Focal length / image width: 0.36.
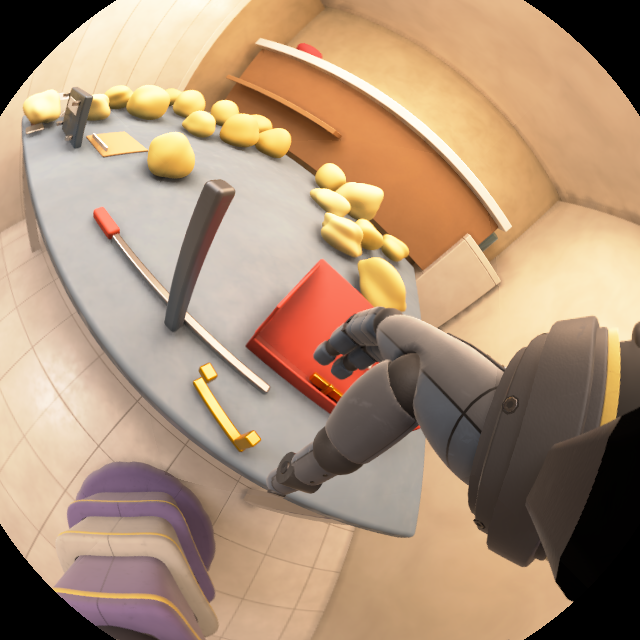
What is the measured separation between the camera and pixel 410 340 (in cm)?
7.8

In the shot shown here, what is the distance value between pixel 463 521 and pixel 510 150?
2.757 meters

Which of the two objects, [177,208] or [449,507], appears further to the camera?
[449,507]

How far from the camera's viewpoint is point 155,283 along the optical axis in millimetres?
281

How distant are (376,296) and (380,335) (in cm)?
58.1

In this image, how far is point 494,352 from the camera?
1168 millimetres

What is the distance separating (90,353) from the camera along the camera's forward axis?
2.259 ft

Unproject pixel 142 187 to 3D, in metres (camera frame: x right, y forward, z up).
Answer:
(-0.426, 0.365, 0.318)

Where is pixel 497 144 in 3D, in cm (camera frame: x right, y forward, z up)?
(161.7, 118.3, 159.9)

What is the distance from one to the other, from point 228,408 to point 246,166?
0.950 meters

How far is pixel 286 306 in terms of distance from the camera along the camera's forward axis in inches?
15.18

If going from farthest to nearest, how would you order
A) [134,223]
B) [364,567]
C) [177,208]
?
[364,567], [177,208], [134,223]

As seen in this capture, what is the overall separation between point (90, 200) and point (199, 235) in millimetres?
413

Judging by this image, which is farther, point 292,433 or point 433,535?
point 433,535

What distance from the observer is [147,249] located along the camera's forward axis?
0.310 m

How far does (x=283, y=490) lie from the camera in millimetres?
91

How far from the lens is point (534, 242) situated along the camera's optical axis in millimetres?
1305

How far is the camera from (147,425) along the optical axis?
73.7cm

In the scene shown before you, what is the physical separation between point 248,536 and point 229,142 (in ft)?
6.202

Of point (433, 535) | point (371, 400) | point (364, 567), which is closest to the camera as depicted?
point (371, 400)

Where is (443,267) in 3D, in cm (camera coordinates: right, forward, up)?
(98.6, 161.2, 41.9)

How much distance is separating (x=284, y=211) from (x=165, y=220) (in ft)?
1.451
